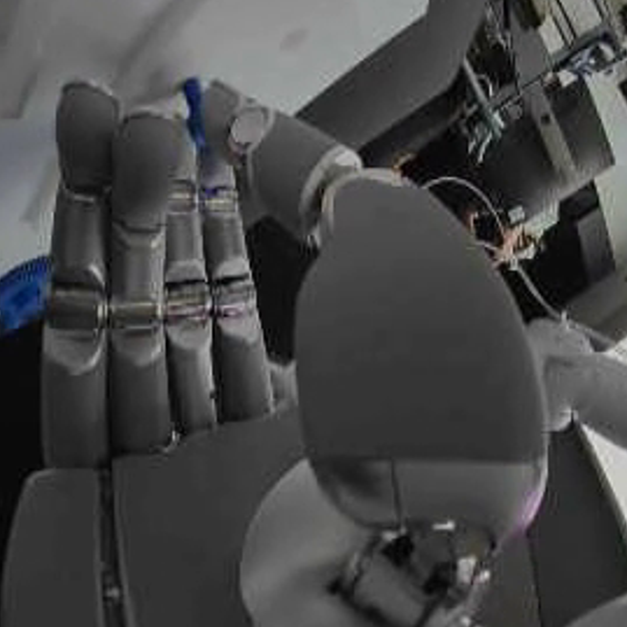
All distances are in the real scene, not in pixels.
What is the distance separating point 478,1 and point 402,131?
1.128 m

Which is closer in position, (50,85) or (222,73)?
(50,85)

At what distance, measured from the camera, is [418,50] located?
25.7cm

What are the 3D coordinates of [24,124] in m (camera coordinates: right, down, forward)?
(-0.101, -0.048, 0.070)

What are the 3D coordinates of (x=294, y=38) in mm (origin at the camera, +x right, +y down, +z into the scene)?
(-7, -106, 127)

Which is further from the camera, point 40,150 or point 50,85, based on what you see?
point 40,150

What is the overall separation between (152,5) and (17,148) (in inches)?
2.74

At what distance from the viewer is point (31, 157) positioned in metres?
0.086

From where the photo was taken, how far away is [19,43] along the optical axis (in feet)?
0.150

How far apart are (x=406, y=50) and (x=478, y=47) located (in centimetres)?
111.6

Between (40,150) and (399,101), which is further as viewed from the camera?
(399,101)

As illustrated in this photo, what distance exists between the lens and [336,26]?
0.457ft

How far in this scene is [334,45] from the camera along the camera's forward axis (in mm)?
157

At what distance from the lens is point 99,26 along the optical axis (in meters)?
0.061

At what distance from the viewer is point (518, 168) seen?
104.3cm

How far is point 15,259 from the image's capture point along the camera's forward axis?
145mm

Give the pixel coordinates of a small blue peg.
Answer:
(194, 108)

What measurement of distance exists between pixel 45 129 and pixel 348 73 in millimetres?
221
